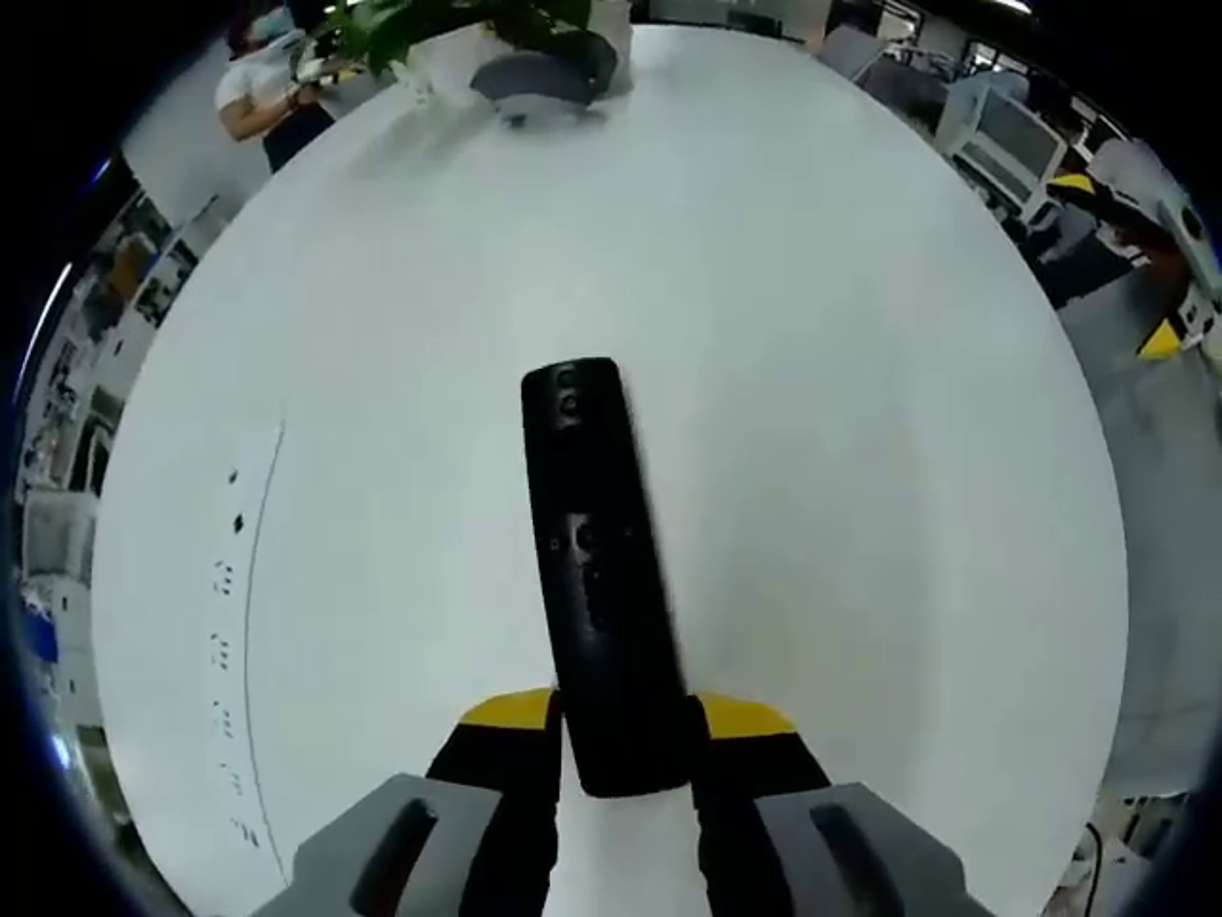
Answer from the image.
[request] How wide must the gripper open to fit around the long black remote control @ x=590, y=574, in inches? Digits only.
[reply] 1.4
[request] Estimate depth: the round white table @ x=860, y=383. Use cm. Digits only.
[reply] 16.0
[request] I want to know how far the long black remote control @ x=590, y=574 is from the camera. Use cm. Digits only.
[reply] 11.2
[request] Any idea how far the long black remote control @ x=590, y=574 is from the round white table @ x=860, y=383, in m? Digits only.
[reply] 0.146
